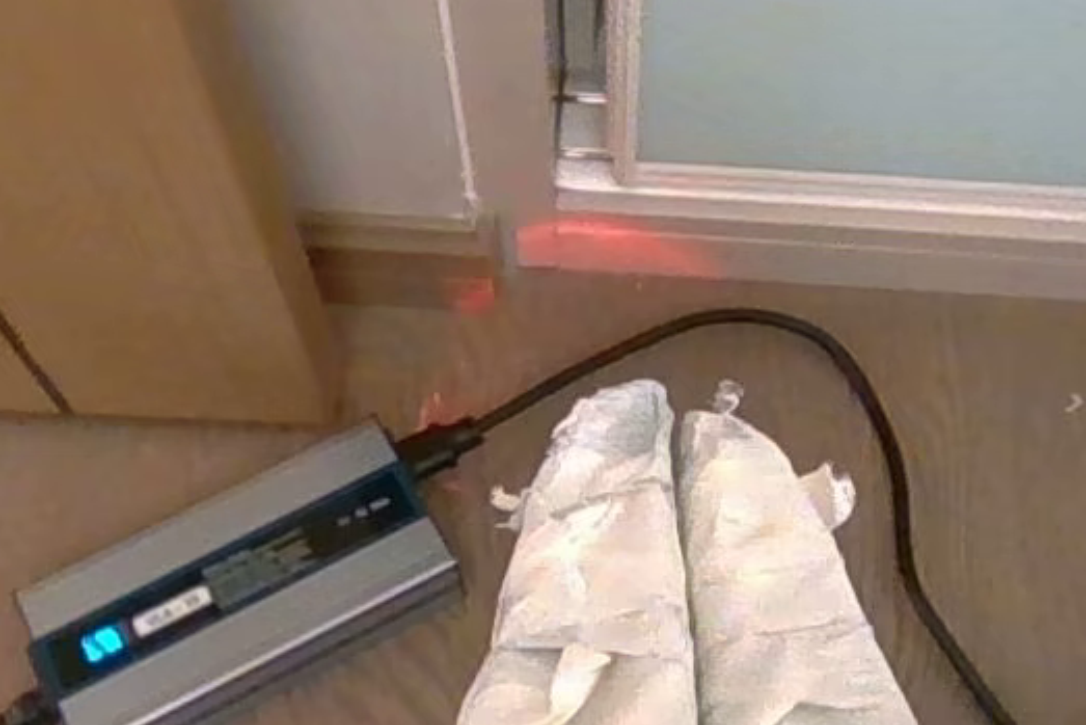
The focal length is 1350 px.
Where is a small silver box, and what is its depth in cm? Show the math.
Position in the image: (291, 566)
Endpoints: (43, 690), (423, 503)
Span in the image = √((423 - 43)² + (690 - 503)²) = 424 px
True span ≈ 22.9 cm
Depth = focal length · true span / span in the image = 1350 · 22.9 / 424 = 72.9 cm
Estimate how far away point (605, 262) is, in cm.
87.2
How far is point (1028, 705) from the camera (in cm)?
75.0
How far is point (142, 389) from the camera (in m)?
0.791
